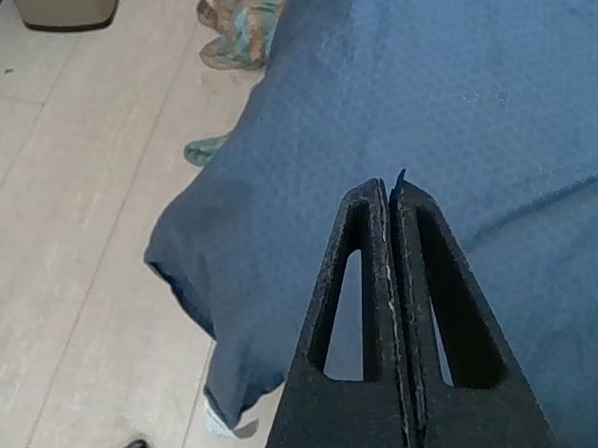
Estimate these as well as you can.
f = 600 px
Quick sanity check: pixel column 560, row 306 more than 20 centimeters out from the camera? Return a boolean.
True
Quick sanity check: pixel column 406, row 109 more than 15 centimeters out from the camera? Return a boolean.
True
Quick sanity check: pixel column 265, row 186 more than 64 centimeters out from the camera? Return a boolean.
False
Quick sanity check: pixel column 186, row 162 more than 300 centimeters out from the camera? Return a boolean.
False
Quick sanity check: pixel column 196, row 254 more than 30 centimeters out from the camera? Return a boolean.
True
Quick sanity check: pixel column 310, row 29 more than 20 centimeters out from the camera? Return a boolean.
True
